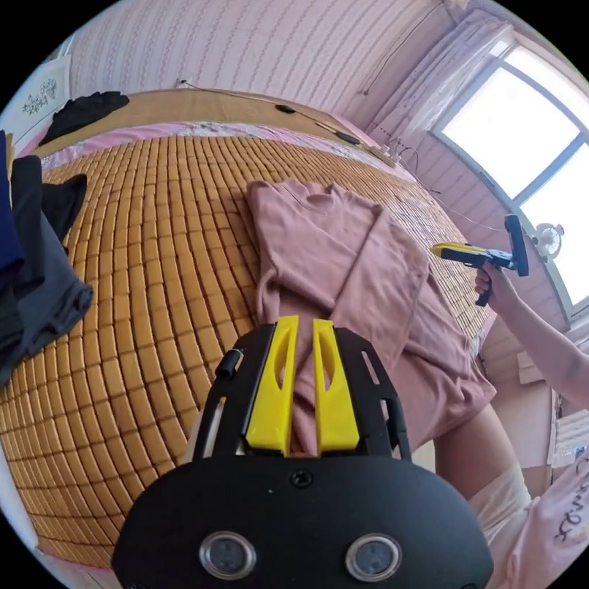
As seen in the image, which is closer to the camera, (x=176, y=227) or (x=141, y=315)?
(x=141, y=315)

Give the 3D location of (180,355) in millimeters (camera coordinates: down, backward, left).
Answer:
(68, -215, 135)

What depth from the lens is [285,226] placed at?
350 mm

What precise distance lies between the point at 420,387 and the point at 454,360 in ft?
0.475

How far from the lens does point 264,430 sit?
6.0cm

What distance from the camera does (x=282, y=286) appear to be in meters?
0.301

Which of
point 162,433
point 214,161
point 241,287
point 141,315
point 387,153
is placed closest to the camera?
point 162,433

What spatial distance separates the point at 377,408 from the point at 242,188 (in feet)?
1.517

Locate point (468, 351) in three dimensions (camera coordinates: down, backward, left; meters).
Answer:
(0.133, -0.389, -0.439)

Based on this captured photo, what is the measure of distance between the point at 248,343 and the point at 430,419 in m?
0.390

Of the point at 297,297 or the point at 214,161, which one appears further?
the point at 214,161

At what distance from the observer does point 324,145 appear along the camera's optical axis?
31.40 inches

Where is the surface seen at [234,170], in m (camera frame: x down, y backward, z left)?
(-0.297, -0.439, 0.147)

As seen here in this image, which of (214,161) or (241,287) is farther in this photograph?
(214,161)

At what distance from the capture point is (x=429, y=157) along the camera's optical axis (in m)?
1.444

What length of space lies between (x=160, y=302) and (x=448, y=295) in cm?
69.7

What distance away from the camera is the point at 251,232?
0.353 m

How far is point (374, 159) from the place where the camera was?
1002mm

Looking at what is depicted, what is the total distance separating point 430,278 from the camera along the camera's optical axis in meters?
0.474

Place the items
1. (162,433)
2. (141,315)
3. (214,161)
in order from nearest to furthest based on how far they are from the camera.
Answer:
(162,433), (141,315), (214,161)

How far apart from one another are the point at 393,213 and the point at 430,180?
1.474 metres

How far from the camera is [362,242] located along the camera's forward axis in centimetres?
44.9

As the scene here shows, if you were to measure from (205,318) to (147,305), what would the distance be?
0.081 m
